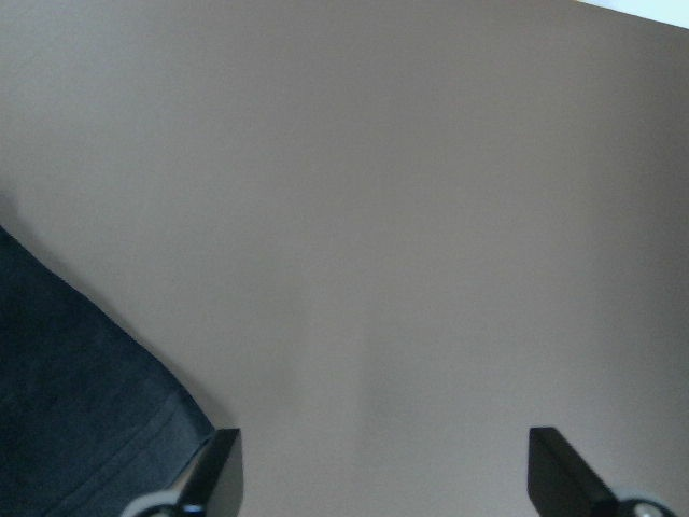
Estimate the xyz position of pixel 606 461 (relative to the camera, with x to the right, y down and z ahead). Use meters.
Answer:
(0.121, 0.095, 0.230)

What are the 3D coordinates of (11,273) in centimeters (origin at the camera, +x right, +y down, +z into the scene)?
(-14.1, 0.7, 21.0)

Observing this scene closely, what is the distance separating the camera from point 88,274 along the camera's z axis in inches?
8.80

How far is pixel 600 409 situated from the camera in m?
0.238

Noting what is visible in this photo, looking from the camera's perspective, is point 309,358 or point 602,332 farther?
point 602,332

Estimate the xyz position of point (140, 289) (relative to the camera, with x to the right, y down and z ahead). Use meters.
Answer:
(-0.093, 0.015, 0.224)

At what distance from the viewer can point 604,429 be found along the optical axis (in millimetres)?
235

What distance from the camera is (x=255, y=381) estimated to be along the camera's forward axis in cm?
21.6

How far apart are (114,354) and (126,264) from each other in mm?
43

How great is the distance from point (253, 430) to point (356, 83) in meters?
0.197

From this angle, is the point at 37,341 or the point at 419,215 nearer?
the point at 37,341

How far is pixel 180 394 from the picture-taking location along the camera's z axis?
8.03 inches

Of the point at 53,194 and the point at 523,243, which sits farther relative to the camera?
the point at 523,243

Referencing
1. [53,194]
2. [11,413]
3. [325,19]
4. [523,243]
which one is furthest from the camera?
[325,19]

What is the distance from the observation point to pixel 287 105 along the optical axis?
0.908ft

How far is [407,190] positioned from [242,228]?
9.0 cm

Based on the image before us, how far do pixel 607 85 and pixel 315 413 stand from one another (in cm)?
27.9

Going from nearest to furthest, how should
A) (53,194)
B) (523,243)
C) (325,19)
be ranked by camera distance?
1. (53,194)
2. (523,243)
3. (325,19)

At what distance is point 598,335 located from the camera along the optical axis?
0.829ft

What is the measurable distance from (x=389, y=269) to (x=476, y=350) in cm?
5.7

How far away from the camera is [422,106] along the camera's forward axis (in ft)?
0.957

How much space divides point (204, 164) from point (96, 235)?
62 millimetres

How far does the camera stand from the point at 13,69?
26.2 cm
